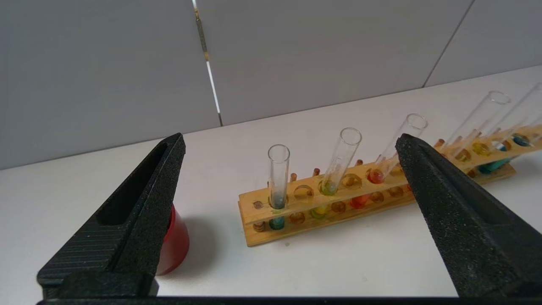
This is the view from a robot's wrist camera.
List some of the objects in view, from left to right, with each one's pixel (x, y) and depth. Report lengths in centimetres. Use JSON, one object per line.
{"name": "red cup", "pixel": [175, 247], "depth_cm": 31.2}
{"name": "glass test tube", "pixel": [272, 189], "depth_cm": 27.0}
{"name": "wooden test tube rack", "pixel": [303, 195], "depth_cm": 31.7}
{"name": "glass test tube", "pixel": [350, 138], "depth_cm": 23.6}
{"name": "glass test tube", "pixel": [415, 124], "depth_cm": 24.4}

